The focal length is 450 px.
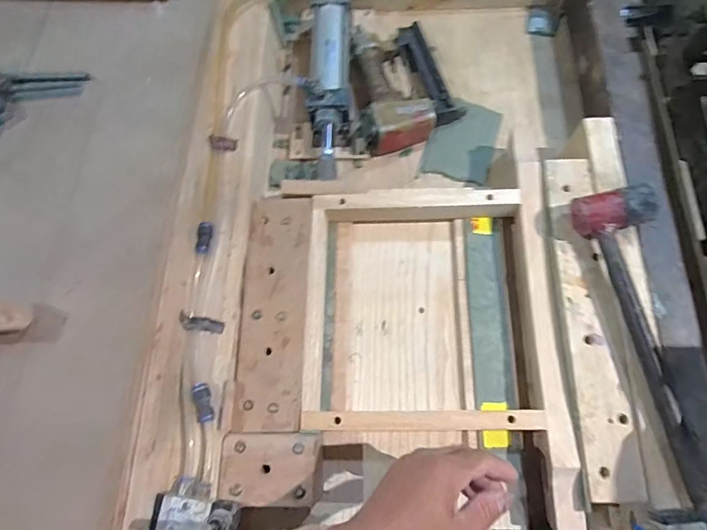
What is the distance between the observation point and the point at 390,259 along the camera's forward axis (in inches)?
24.18

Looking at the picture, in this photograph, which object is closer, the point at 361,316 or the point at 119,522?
the point at 119,522

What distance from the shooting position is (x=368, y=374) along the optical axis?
0.571m

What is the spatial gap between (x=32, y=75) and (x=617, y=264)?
0.744m

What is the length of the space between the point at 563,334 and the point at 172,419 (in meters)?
0.442

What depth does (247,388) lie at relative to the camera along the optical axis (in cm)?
52.0

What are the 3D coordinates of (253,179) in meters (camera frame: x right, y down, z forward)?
(-0.134, -0.115, 0.606)

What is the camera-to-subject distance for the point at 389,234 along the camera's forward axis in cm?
62.6

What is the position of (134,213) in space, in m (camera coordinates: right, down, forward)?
(-0.241, -0.058, 0.505)

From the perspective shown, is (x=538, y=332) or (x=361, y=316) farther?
(x=361, y=316)

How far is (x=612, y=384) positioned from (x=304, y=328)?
0.351 meters

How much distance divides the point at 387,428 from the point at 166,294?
291mm

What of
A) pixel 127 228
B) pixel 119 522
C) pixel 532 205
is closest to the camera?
pixel 119 522

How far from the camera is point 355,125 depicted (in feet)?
2.278

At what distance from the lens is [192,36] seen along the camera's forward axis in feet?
1.893

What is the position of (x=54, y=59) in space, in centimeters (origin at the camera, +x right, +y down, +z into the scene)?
(-38.1, -26.4, 58.3)

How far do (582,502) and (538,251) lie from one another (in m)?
0.274

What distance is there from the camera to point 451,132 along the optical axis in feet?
2.208

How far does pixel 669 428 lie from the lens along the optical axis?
0.447 meters

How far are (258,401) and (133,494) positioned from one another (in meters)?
0.141

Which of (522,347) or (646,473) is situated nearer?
(646,473)

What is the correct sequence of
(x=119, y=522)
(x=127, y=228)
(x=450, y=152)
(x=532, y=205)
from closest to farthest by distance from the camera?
1. (x=119, y=522)
2. (x=127, y=228)
3. (x=532, y=205)
4. (x=450, y=152)

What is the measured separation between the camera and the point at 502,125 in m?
0.689
